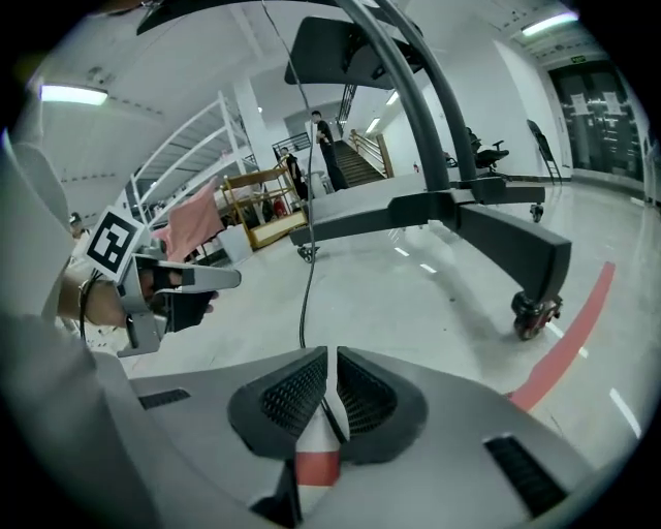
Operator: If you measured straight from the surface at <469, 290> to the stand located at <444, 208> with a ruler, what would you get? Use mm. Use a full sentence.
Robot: The segment joining the surface at <469, 290> and the stand located at <444, 208> has a length of 154mm.
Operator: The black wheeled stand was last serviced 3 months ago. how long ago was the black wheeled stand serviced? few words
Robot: 3 months ago
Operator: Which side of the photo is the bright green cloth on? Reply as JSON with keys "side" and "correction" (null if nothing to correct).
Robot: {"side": "left", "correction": "the cloth is pink, not bright green"}
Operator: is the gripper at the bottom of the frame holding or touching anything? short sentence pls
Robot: There is a white tapered item with a red band between its jaws.
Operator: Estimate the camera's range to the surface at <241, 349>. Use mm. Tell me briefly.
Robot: The surface at <241, 349> appears at a camera distance of 234mm.
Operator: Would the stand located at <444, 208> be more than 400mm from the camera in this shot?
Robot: No
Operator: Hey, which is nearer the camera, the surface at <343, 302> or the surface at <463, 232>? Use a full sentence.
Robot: In the depth comparison of the surface at <343, 302> and the surface at <463, 232>, the closer one is the surface at <463, 232>.
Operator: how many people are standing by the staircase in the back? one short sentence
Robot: Two people are standing by the staircase.
